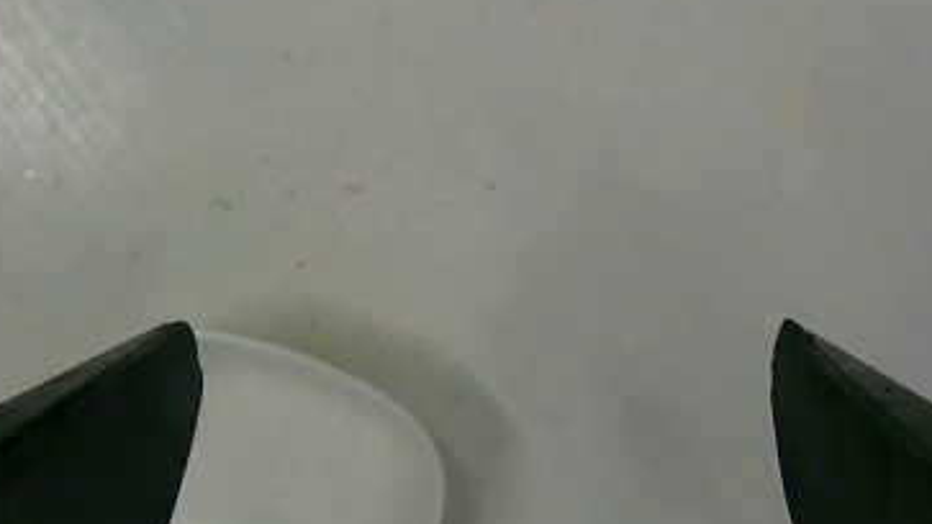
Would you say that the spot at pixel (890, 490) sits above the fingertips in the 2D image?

No.

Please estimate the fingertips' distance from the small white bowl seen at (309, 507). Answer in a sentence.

The small white bowl seen at (309, 507) lies roughly 18.7 cm from the fingertips.

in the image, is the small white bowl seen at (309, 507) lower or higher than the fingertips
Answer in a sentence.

The small white bowl seen at (309, 507) is lower in the image.

